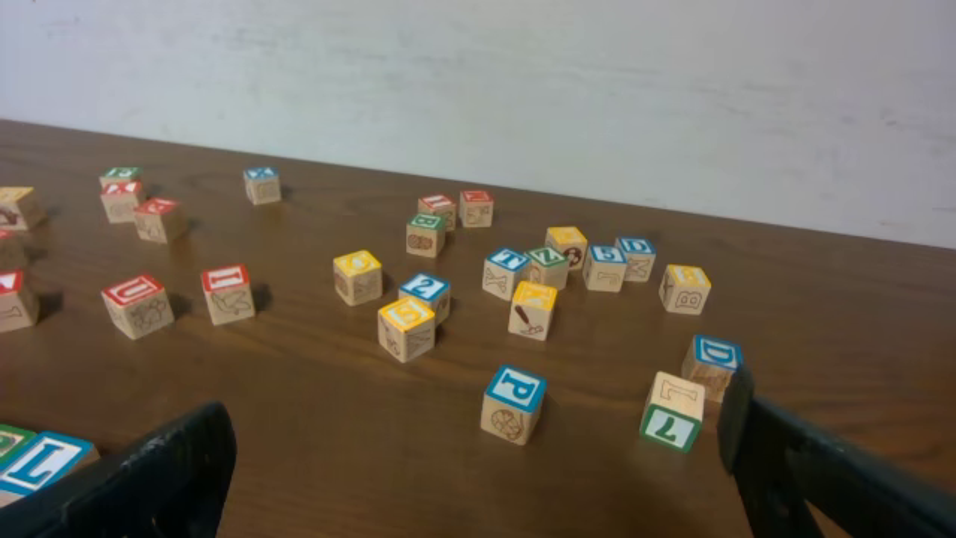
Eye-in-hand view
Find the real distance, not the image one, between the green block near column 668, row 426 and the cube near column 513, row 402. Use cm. about 9.6 cm
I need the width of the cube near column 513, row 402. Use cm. about 3.2 cm
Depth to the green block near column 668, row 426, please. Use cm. about 28.8 cm
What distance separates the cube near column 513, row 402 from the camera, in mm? about 276 mm
